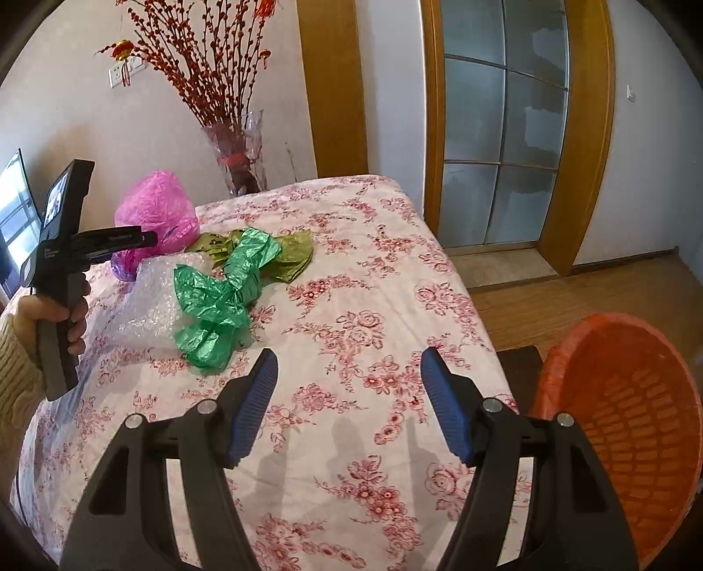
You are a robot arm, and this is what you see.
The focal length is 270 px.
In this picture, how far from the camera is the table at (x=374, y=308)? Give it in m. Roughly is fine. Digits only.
0.21

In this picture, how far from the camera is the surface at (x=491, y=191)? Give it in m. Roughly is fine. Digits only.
1.22

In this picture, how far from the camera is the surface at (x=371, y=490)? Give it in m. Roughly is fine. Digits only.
0.11

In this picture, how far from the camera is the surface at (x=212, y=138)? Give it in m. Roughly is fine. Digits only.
0.42

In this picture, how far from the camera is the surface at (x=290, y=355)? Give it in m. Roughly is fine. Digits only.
0.19

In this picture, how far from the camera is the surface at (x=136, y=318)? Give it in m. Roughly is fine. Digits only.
0.18

